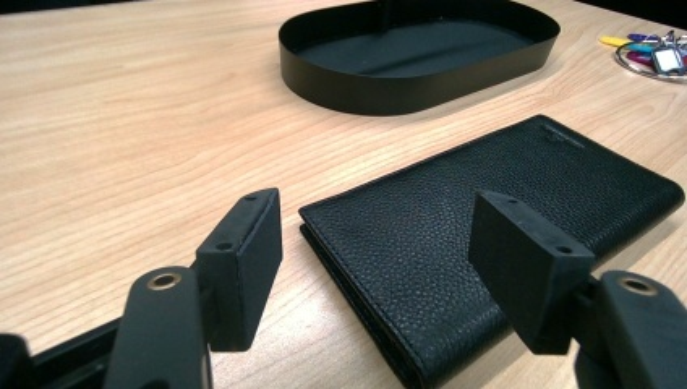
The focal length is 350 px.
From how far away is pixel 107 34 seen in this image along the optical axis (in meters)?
0.343

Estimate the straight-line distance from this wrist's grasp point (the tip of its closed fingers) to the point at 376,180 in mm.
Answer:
76

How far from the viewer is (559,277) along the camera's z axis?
0.067m

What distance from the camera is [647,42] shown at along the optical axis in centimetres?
38.8

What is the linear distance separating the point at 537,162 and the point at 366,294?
0.136m

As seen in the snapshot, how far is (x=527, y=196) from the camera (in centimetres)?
18.2

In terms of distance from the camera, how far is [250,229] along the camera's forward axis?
0.078 metres

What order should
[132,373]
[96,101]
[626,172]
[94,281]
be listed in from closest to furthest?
[132,373] → [94,281] → [626,172] → [96,101]

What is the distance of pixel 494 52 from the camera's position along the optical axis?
36.7 cm

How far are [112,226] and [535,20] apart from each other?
43.7 cm

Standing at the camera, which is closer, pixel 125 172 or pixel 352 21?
pixel 125 172

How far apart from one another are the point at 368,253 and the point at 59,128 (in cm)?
22.1

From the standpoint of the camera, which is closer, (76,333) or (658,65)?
(76,333)

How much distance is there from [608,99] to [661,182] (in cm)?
14.8

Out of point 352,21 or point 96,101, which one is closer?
point 96,101

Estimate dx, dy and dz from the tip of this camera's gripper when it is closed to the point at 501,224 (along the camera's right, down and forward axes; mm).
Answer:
(28, 0, -30)

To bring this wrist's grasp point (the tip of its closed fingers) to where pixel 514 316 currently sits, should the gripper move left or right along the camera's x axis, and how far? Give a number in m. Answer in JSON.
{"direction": "right", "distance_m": 0.029}

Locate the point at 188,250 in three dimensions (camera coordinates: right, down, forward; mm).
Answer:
(-73, 26, 165)

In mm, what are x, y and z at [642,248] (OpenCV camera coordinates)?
(157, 28, 183)

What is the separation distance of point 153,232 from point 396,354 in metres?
0.127

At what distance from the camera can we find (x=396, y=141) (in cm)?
24.1

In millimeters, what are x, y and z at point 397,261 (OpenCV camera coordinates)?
(23, 28, 148)

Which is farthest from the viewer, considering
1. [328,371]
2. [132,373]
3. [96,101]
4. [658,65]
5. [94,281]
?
[658,65]

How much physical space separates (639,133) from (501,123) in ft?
0.353

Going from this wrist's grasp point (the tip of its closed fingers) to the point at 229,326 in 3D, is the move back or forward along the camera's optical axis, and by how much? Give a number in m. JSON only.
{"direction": "back", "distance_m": 0.042}

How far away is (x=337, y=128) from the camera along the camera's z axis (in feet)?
0.811

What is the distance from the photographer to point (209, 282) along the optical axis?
70 millimetres
